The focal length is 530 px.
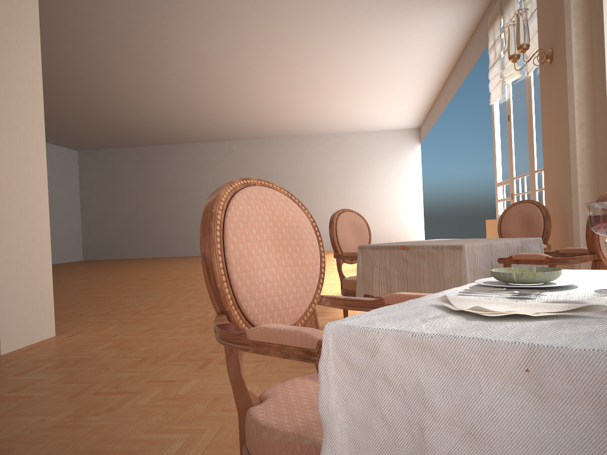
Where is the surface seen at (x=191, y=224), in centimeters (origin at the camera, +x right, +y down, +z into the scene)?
(-397, -32, 1866)

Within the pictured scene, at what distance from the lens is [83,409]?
246cm

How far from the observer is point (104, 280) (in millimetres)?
9805

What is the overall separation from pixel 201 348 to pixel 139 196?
1625 cm

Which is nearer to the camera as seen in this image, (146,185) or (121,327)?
(121,327)

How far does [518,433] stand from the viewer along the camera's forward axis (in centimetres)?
50

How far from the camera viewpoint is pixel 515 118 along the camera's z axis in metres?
6.45

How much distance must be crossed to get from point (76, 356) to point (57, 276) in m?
8.62

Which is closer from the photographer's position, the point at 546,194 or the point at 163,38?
the point at 546,194

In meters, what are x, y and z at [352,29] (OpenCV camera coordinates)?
(0.80, -3.33, 8.58)

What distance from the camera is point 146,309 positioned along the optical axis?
224 inches

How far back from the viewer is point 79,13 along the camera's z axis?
7.47 m

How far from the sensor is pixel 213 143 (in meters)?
18.5

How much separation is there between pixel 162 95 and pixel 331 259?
553cm

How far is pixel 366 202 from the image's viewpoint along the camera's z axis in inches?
706

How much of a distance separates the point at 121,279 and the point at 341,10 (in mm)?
6149

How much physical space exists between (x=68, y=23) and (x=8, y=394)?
22.1ft

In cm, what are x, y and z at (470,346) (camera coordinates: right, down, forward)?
(17, 11, 54)

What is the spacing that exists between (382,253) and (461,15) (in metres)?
6.48

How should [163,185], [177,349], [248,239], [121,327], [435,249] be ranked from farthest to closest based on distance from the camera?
[163,185]
[121,327]
[177,349]
[435,249]
[248,239]

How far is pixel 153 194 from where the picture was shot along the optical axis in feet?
61.7

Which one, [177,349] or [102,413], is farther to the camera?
[177,349]

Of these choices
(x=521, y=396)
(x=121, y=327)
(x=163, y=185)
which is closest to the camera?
(x=521, y=396)
